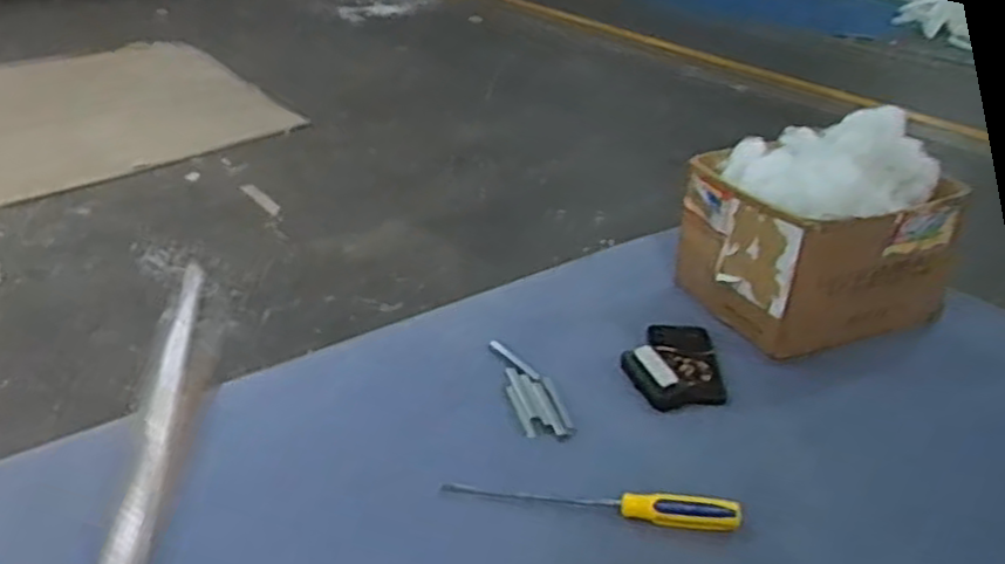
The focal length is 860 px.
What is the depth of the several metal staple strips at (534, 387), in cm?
102.3
